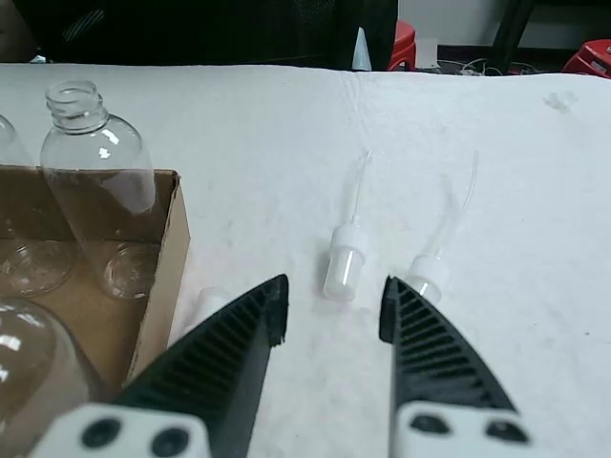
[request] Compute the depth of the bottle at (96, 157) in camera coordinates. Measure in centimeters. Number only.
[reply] 17.4
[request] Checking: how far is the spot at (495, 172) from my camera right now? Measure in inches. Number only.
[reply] 13.5
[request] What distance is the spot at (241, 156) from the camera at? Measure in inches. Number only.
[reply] 13.7
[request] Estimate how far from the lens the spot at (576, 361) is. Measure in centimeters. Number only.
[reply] 22.9
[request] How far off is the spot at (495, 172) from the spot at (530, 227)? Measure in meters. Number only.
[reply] 0.062
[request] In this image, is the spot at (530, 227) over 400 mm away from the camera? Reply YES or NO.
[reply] NO
